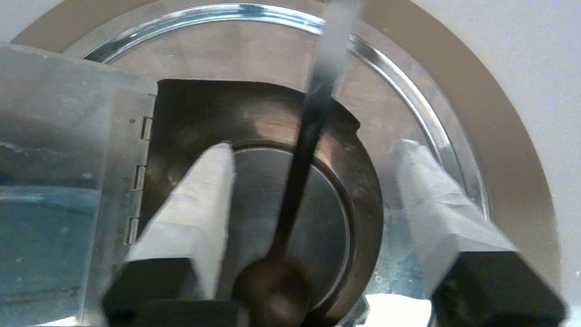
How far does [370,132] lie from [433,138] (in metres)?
0.034

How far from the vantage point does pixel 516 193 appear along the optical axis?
0.508ft

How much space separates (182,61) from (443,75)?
141mm

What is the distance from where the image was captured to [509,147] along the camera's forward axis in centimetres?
16.0

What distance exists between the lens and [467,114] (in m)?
0.163

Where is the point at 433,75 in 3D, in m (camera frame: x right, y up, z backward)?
(0.076, 0.046, -0.167)

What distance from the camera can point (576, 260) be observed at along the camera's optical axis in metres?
0.150

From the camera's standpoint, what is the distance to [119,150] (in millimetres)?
154

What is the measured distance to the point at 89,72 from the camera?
0.156 m

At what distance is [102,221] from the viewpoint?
14.6 centimetres

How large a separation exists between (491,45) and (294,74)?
0.113m

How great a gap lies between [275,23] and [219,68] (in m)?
0.041

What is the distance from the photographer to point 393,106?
0.545 feet

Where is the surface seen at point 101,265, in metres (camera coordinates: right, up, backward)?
(-0.088, -0.047, -0.143)

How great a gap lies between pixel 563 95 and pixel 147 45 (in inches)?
9.13

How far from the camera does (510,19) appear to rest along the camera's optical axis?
0.598ft

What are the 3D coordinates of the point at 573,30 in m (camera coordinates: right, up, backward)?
(0.162, 0.076, -0.182)

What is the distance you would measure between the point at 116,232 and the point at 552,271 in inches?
8.20
